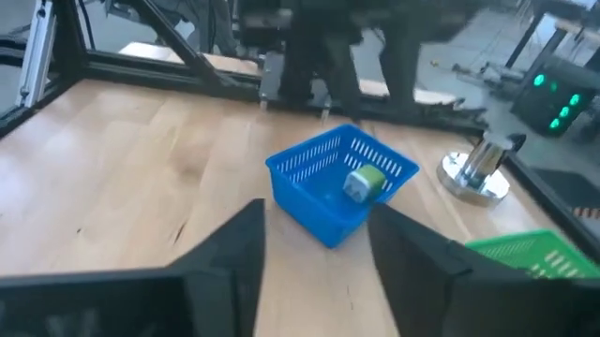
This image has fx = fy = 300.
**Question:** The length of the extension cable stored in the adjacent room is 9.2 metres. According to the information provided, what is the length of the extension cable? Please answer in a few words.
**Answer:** 9.2 metres

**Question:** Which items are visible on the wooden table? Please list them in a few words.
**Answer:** Two plastic baskets, a small green-and-white object, a round metal fixture

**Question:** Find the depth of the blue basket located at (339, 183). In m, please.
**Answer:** 0.400

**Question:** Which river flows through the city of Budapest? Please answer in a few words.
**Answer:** The Danube

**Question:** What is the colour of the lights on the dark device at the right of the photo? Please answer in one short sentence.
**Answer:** The lights are green.

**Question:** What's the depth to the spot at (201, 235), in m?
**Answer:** 0.298

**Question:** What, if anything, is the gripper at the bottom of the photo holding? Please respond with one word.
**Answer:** Nothing

